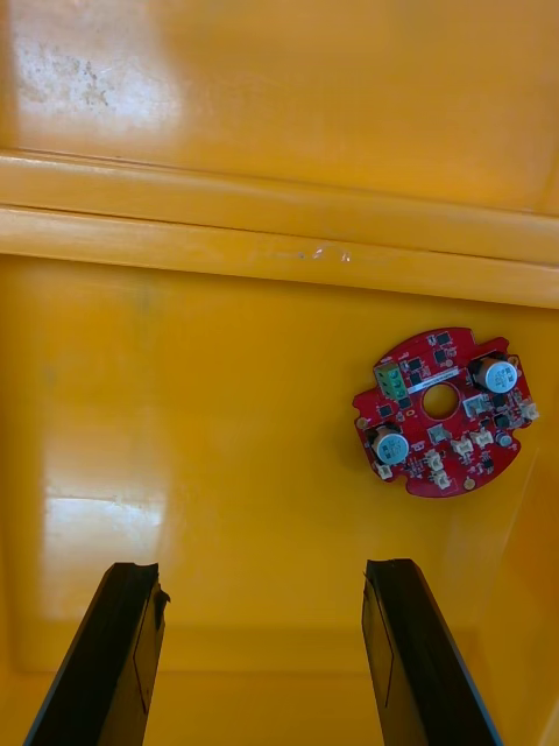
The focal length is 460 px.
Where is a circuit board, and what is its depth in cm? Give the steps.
Location: (443, 412)
Opposite edges: (361, 441), (526, 384)
Size in the image = sqrt((526 - 361)^2 + (441 - 384)^2) = 175 px
Physical size ≈ 8.9 cm
Depth = focal length * physical size / size in the image = 460 * 8.9 / 175 = 23.4 cm
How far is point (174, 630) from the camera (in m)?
0.285
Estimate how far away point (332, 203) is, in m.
0.148
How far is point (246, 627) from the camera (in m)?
0.288
